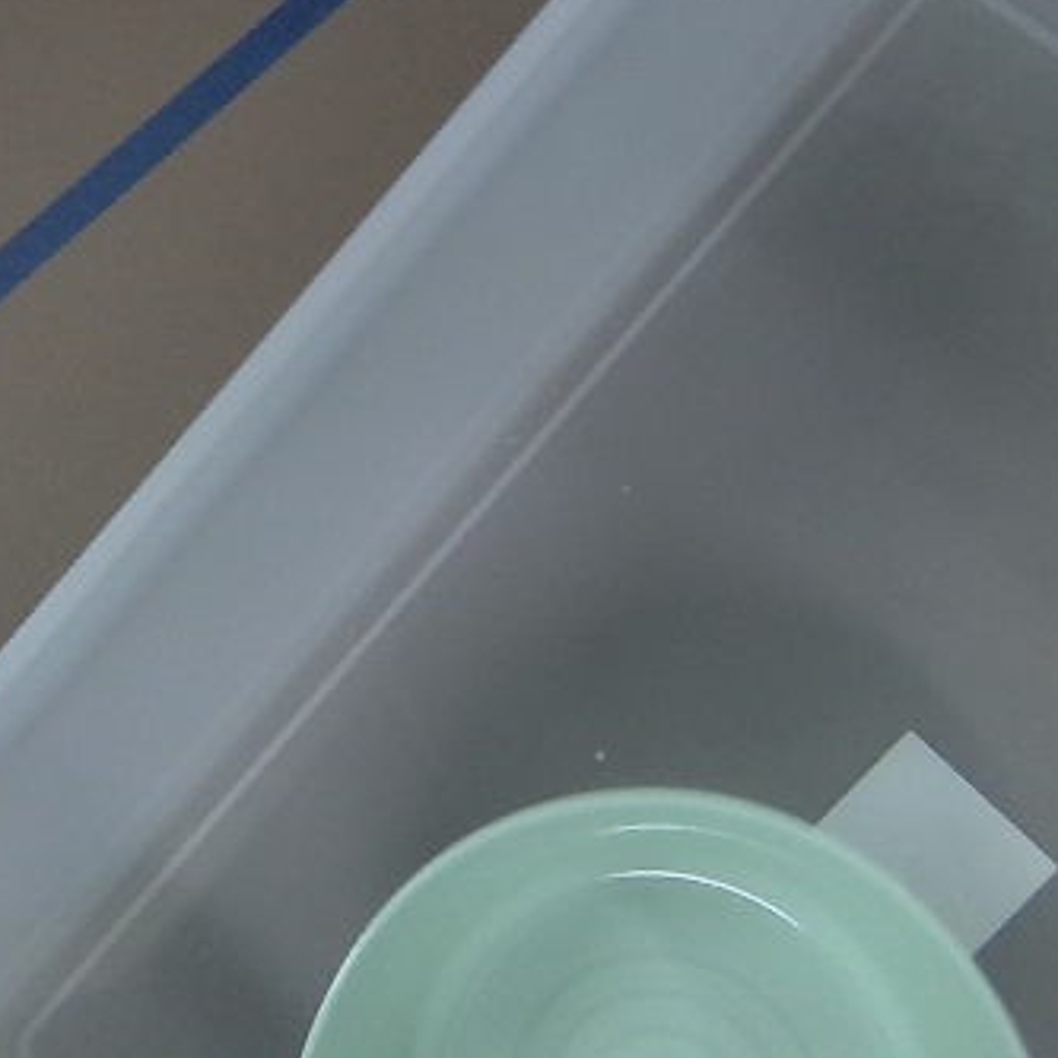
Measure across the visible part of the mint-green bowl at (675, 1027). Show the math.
Real span ≈ 10.4 cm
Edge pixels: (316, 1018), (1008, 1018)
Apparent span = 1008 - 316 = 692 px
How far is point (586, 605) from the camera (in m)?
0.288
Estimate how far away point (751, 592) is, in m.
0.282
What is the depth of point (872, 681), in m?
0.275
